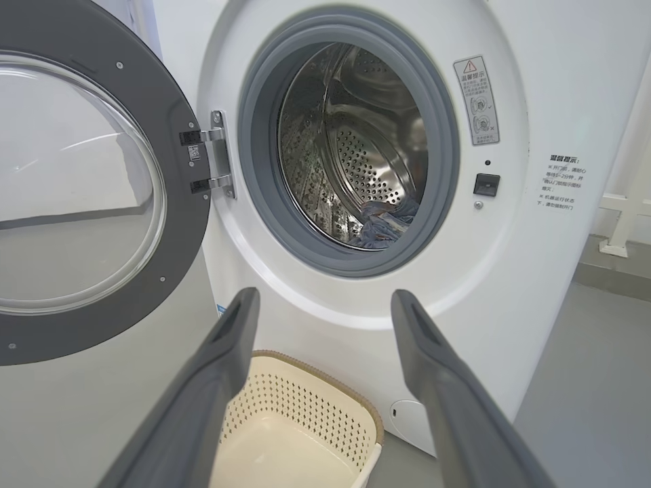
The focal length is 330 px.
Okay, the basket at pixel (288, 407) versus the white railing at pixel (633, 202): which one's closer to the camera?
basket

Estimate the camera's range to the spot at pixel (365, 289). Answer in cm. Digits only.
49

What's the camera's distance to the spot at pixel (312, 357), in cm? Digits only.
59

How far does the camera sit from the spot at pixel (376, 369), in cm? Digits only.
51

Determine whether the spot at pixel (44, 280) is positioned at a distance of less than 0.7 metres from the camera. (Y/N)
Y

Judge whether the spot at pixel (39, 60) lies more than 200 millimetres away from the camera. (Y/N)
Y

